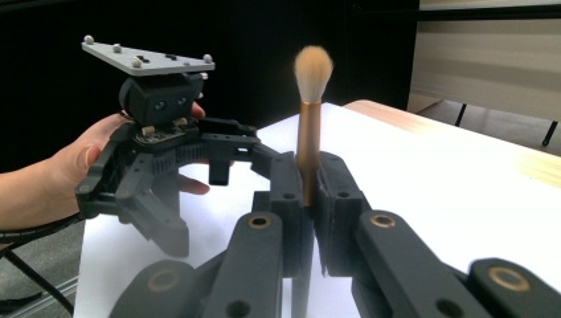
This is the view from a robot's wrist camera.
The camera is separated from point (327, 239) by 8 centimetres.
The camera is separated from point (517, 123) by 168 centimetres.
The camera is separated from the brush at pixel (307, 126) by 9 centimetres.
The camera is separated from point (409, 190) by 36 centimetres.
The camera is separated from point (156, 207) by 16 centimetres.
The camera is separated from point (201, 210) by 39 centimetres.
